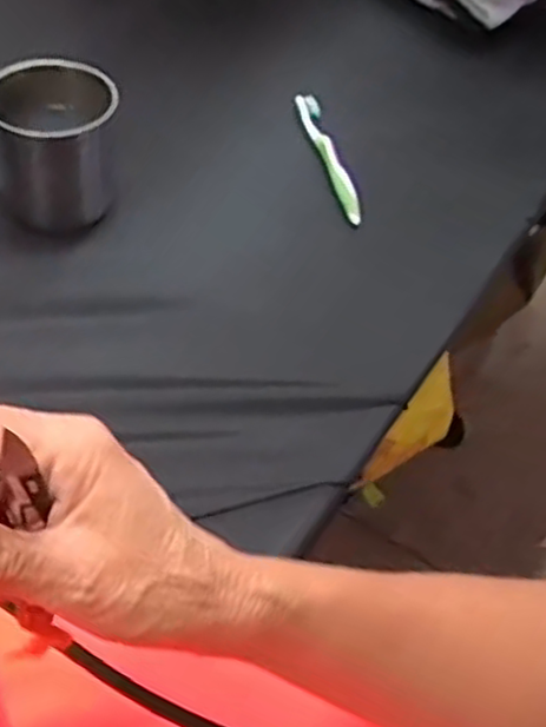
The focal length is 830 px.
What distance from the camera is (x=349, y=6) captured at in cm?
116.3

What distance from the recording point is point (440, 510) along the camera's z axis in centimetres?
146.5

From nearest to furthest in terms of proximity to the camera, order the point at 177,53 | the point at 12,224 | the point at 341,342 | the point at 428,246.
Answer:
the point at 12,224 < the point at 428,246 < the point at 341,342 < the point at 177,53

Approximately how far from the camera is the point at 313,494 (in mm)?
553

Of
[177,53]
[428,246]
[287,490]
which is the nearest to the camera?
[287,490]

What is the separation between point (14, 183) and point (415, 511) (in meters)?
0.991

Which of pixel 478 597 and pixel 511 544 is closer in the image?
pixel 478 597

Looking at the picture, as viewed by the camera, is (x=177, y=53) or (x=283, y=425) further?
(x=177, y=53)

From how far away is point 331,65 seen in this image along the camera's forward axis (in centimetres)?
129.7

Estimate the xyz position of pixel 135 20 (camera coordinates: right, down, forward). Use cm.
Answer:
(-21.9, -52.9, 134.6)

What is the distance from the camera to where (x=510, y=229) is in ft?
2.649

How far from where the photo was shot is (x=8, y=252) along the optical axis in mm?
672

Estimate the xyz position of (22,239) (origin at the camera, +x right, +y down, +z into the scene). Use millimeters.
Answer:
(-209, -102, 690)

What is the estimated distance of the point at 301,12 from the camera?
121.9cm

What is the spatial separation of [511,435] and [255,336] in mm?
784

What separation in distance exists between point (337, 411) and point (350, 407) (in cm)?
1.1

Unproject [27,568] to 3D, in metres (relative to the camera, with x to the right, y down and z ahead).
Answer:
(-0.074, 0.062, 0.240)

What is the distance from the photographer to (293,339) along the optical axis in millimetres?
864

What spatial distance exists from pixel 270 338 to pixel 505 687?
55.4 centimetres

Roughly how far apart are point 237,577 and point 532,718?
0.157 meters

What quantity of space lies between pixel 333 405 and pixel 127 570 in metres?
0.346

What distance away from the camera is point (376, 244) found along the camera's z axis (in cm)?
77.1

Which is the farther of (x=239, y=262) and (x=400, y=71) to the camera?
(x=400, y=71)
